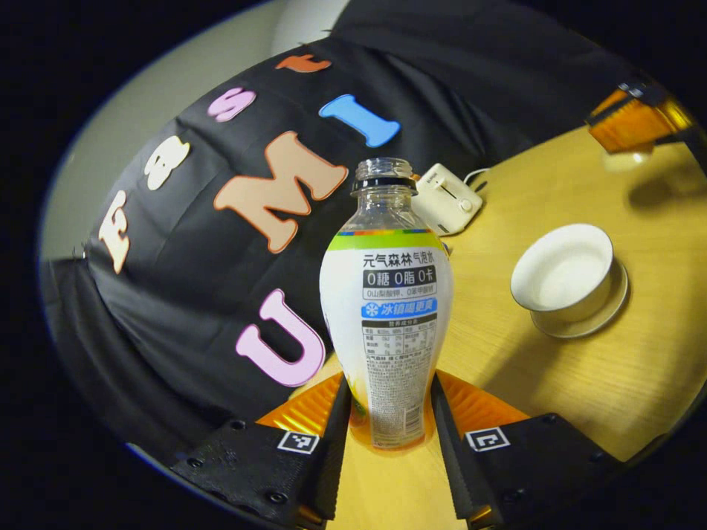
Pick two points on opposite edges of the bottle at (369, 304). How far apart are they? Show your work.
True span ~ 5.1 cm
Endpoints: (322, 304), (451, 304)
Span in pixels = 451 - 322 = 129 px
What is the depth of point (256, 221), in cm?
63.3
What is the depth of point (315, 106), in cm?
65.7
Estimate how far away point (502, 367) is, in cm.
17.8
